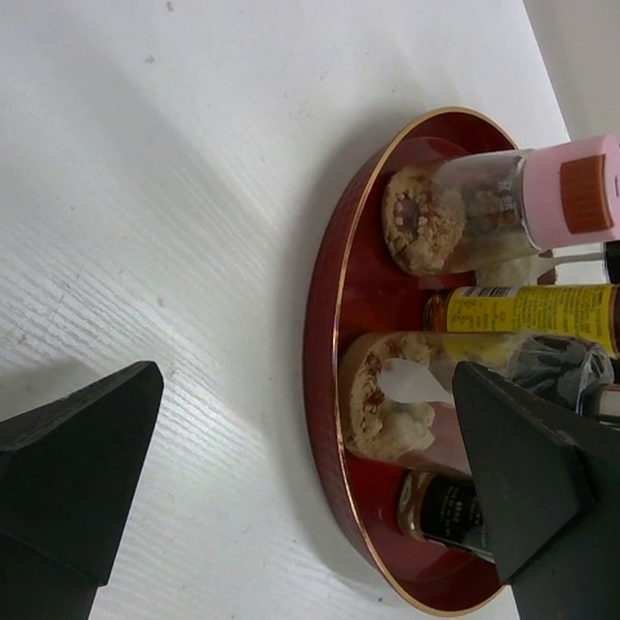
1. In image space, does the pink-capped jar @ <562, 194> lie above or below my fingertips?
above
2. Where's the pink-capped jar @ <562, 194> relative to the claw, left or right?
right
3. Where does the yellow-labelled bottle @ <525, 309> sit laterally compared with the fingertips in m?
right: 0.109m
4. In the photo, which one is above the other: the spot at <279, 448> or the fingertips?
the fingertips
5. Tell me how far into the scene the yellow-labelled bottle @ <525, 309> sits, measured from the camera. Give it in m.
0.257m
